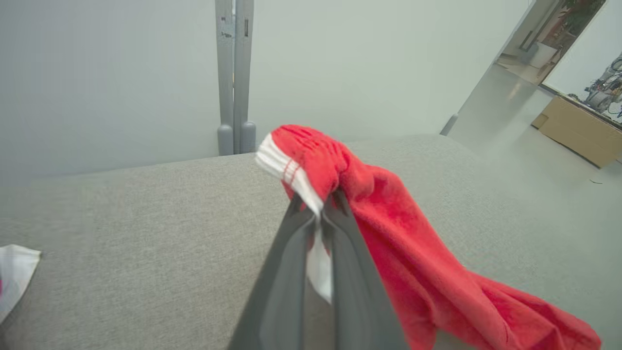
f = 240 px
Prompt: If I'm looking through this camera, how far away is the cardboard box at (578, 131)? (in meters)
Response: 1.781 meters

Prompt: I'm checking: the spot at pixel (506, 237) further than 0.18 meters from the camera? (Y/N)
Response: Y

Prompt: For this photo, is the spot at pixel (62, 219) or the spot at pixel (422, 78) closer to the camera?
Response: The spot at pixel (62, 219)

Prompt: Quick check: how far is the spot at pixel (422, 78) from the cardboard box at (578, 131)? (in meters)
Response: 1.980 meters

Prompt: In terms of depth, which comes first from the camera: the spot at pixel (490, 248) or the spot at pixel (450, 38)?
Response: The spot at pixel (490, 248)

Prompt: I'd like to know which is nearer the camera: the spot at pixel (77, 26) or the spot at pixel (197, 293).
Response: The spot at pixel (197, 293)

